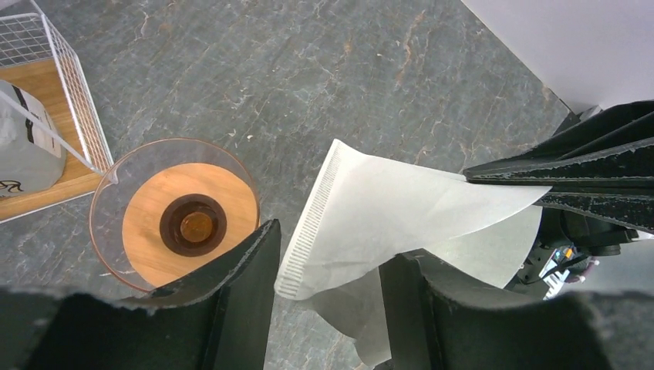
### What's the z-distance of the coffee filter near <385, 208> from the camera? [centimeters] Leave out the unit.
13.8

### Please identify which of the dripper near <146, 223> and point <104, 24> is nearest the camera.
dripper near <146, 223>

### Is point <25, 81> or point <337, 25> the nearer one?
point <25, 81>

